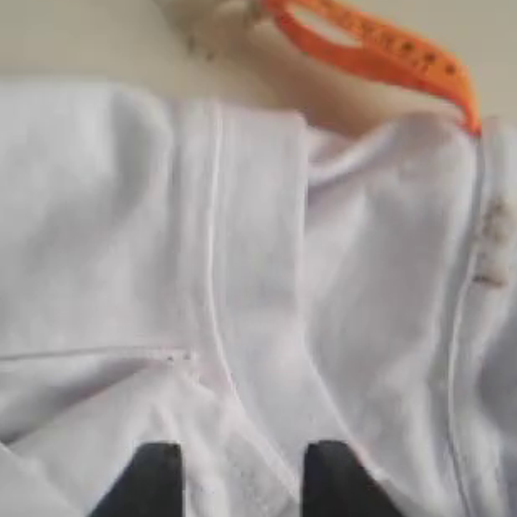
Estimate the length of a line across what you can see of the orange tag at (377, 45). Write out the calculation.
Physical span ≈ 1.2 cm
Edges: (363, 77), (388, 24)
Span in pixels = sqrt((388 - 363)^2 + (77 - 24)^2) = 59 px
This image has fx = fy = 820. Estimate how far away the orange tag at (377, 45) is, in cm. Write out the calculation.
Depth = focal length * physical span / span in pixels = 820 * 1.2 / 59 = 16.7 cm
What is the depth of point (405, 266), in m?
0.174
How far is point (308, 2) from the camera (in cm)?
16.7
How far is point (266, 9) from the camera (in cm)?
17.2
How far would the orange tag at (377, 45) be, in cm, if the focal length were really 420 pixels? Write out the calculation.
Depth = focal length * physical span / span in pixels = 420 * 1.2 / 59 = 8.5 cm
